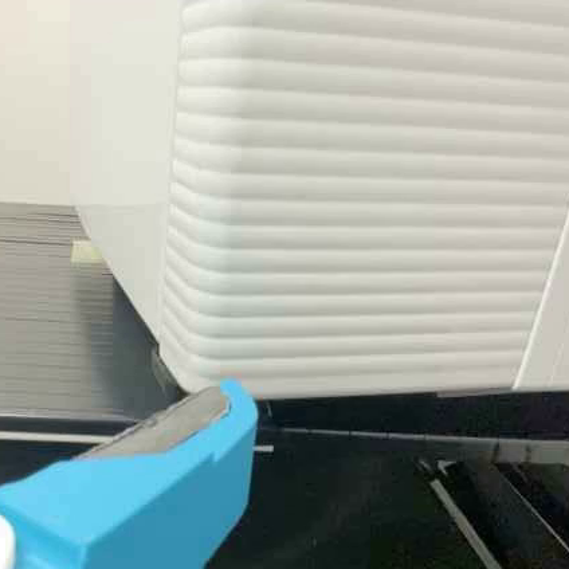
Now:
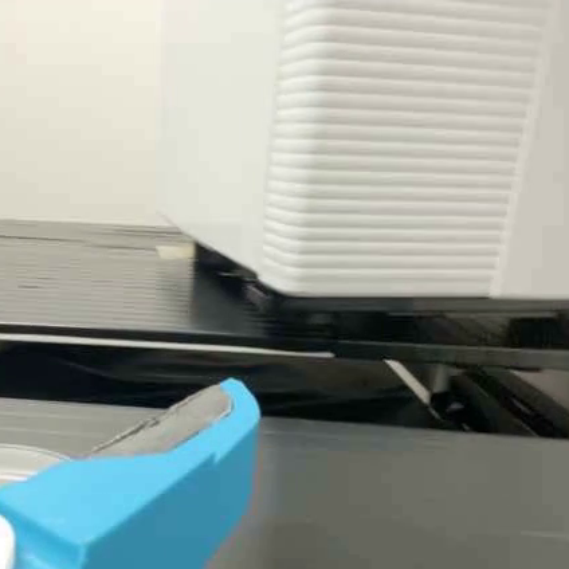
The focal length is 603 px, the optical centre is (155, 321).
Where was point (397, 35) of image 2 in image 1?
out of view
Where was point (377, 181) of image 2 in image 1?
[343, 221]
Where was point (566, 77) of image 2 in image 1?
out of view
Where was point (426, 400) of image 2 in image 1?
hidden
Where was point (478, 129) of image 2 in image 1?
[515, 132]
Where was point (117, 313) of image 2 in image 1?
out of view
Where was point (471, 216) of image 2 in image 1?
[493, 274]
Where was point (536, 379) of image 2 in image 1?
hidden
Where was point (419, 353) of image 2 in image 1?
[396, 448]
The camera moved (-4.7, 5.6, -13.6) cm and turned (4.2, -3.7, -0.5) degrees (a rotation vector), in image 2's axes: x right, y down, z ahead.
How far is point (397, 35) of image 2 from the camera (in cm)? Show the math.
Match in image 1: out of view, so can't triangulate
Estimated depth ≈ 29.5 cm
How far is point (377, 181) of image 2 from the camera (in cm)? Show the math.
Match in image 1: (343, 221)
Lens distortion: small
With the camera's turn undone = (343, 221) rotated by (-4.2, 3.7, 0.5) degrees = (385, 266)
Disparity in y = 266 - 181 = 85 px
Pixels from centre = 266 - 321 = -55 px
Depth = (focal length * move down - pixels from centre * move ahead) / disparity = (603 * 5.6 - (-55) * (-13.6)) / 85 = (3376.8 - 748) / 85 = 2628.8 / 85 = 30.9 cm
